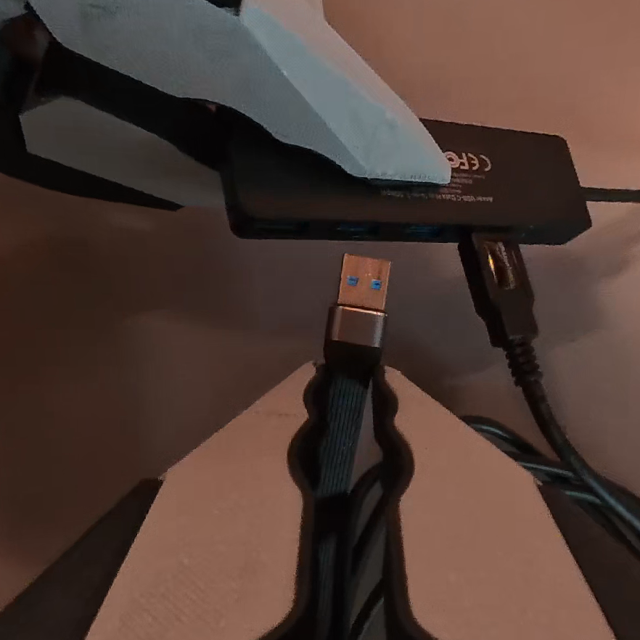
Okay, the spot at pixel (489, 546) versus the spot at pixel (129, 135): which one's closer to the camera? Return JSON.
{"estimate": "spot at pixel (489, 546)"}
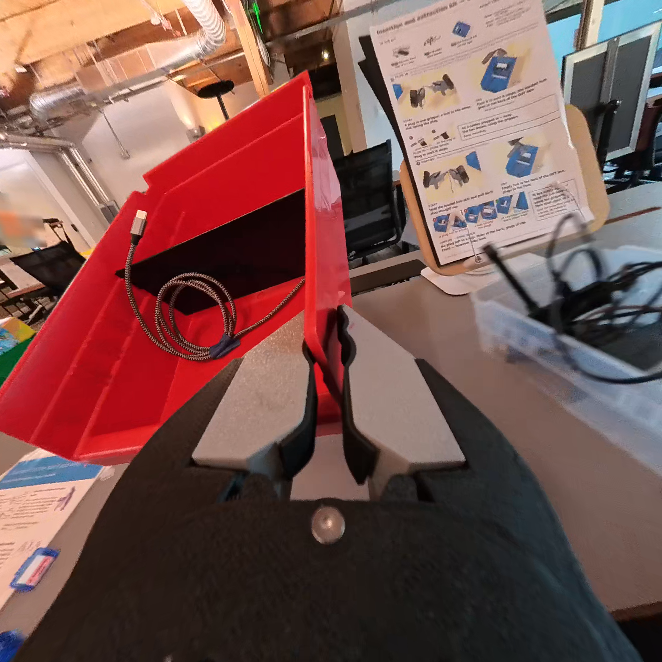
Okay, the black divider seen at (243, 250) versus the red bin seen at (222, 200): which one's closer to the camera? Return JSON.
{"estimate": "black divider"}
